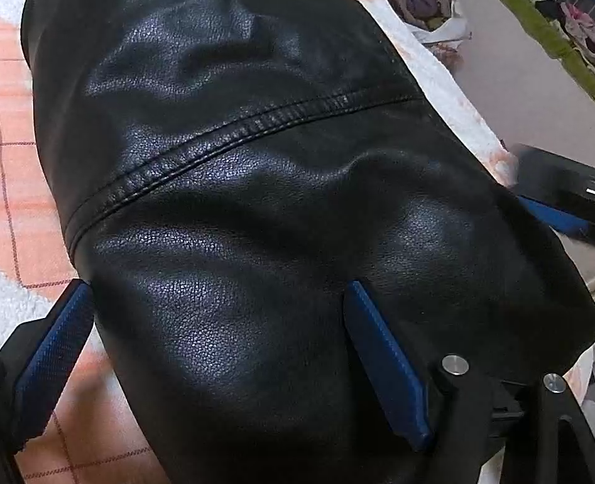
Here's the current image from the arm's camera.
How far back from the lens is point <199, 137>? A rough figure will do. Reply in plain English.
The camera is 11 centimetres from point <199, 137>.
I want to know how far point <420, 230> is from the camera. A rough figure will do. Reply in plain English.
I'd say 13 centimetres.
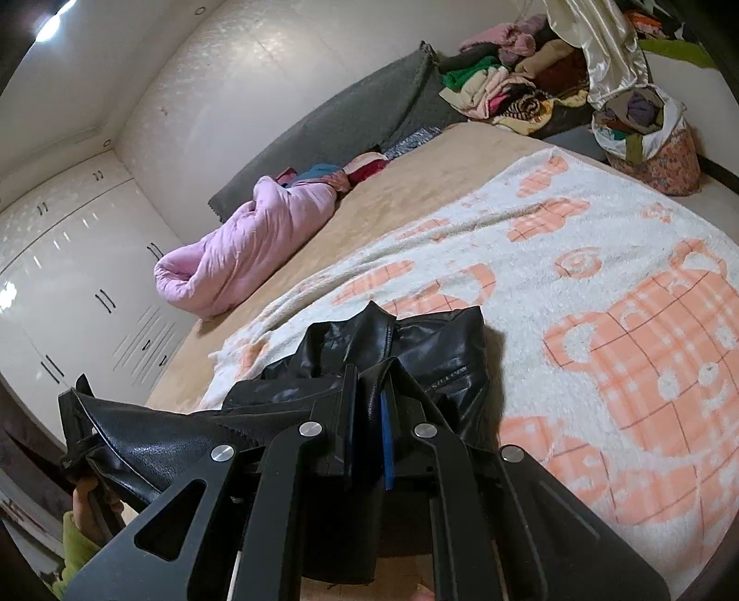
How far back from the lens is point <528, 144>? A rough figure will do. Reply in plain English.
The camera is 62 centimetres from point <528, 144>.
I want to know how far point <484, 255> is from the camera. A rough figure will do. Reply in plain English.
I'd say 39 centimetres.
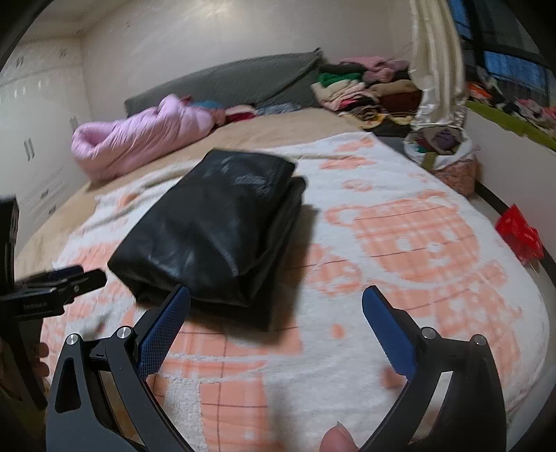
How far back from the lens is point <278, 293>? A rough figure will do. Reply in plain English.
The camera is 22 centimetres from point <278, 293>.
I want to know how far point <169, 241> is from the camera. A rough figure will do. Reply in plain English.
I'd say 21 centimetres.
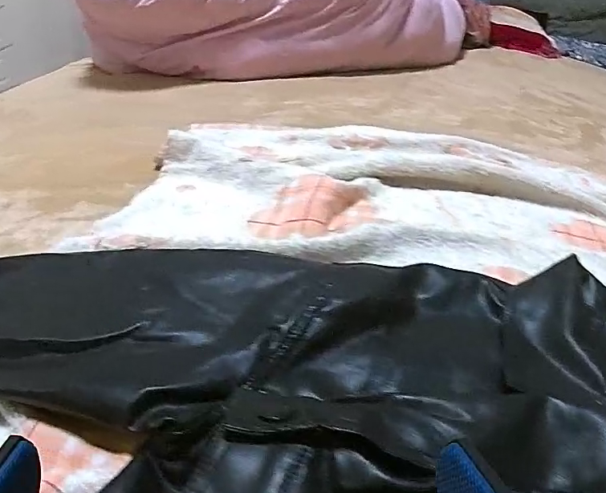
How far back from the lens is point <73, 328>? A rough figure will do. Reply in plain English.
The camera is 29 centimetres from point <73, 328>.
I want to know how far point <41, 242> is from the camera. A rough figure will do. Reply in plain English.
I'd say 43 centimetres.
